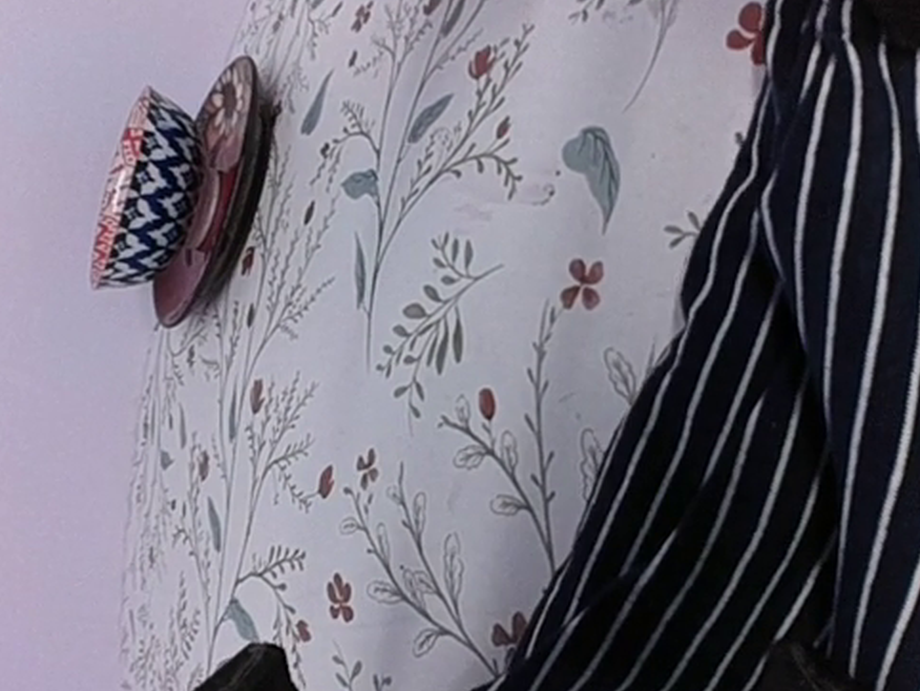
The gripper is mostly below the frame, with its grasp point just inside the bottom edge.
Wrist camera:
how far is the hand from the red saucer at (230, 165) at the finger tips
Around 29.2 centimeters

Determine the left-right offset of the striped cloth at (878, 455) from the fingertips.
Right by 5.0 centimeters

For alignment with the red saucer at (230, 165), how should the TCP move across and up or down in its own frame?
Left by 15.1 centimeters and up by 4.6 centimeters

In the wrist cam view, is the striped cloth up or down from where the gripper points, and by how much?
Up by 3.9 centimeters

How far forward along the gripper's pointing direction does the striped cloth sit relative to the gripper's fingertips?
Around 0.7 centimeters

